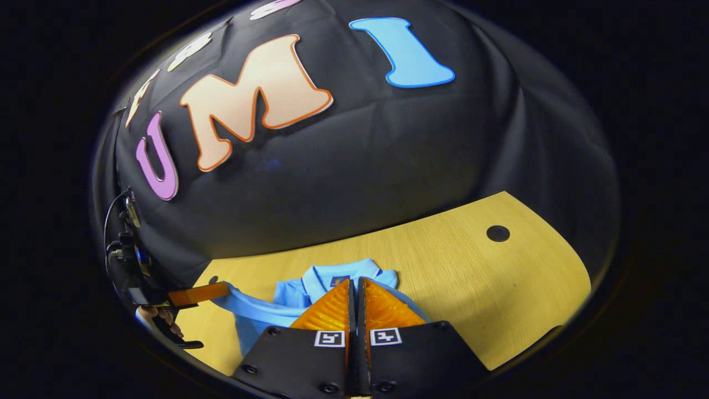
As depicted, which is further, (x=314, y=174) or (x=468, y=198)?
(x=468, y=198)

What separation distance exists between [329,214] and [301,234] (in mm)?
100

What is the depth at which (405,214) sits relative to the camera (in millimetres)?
414

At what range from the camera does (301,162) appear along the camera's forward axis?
331mm

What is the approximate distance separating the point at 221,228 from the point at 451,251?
58.2cm

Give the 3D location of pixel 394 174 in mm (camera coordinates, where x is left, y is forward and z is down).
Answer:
(-84, 360, -70)

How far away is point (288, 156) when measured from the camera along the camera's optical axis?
322 mm

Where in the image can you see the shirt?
[260, 311]

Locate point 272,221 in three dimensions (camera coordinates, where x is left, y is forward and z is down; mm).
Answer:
(198, 394, 48)

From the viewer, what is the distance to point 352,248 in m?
0.40

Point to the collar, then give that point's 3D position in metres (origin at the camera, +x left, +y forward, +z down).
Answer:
(332,271), at (0.046, 0.340, 0.160)

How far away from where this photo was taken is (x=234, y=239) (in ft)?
1.38

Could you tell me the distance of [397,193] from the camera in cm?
38.4

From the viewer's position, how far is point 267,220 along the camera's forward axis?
393 mm

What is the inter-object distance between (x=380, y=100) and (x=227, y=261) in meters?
0.70

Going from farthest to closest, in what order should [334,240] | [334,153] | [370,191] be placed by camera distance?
[334,240]
[370,191]
[334,153]

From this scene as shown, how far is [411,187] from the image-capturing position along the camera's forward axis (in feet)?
1.24

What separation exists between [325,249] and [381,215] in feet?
0.55

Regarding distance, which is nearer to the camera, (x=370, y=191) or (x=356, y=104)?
(x=356, y=104)
